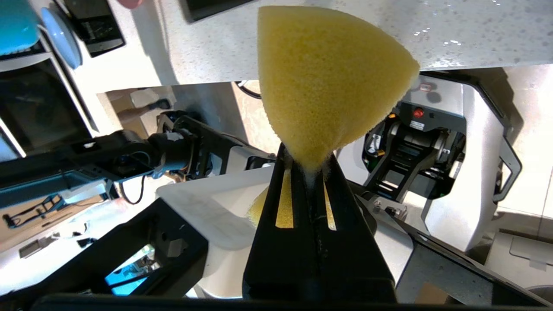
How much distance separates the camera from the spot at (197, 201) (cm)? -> It's 31.4 cm away.
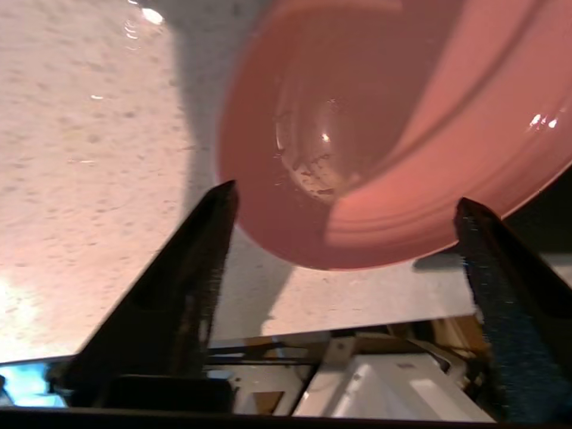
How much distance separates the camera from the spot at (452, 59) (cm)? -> It's 18.5 cm away.
